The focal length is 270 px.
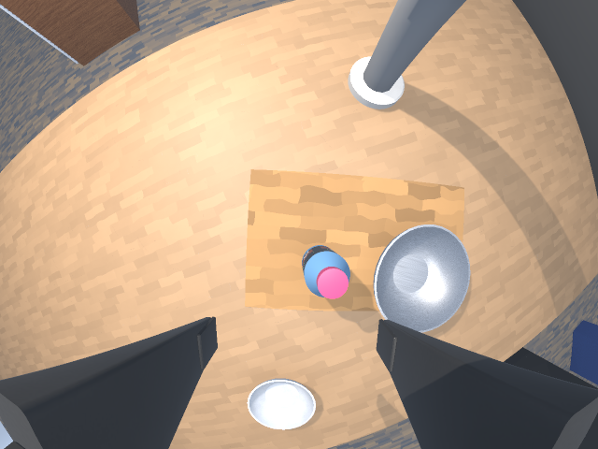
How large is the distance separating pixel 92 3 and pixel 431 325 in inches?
76.74

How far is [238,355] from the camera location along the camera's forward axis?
1.282 feet

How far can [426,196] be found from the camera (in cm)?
39.3

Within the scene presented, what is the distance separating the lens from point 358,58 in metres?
0.389

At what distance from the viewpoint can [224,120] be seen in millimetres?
386

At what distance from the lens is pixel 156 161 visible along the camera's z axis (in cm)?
38.4

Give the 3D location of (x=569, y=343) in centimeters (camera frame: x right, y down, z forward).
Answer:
(231.3, 101.9, 133.6)

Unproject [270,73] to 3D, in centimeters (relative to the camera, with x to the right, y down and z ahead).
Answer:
(-4.5, -24.0, 38.7)

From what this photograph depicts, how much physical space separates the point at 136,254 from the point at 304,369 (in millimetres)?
327

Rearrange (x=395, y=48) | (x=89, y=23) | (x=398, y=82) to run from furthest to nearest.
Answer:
1. (x=89, y=23)
2. (x=398, y=82)
3. (x=395, y=48)

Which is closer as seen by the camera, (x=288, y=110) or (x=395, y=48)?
(x=395, y=48)

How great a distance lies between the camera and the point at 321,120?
38.9 centimetres

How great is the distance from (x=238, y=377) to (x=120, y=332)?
0.227 m

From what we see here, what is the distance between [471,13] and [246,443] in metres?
1.013

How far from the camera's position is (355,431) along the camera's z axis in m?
0.397

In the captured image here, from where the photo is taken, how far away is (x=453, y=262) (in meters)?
0.365

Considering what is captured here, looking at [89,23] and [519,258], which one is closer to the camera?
[519,258]
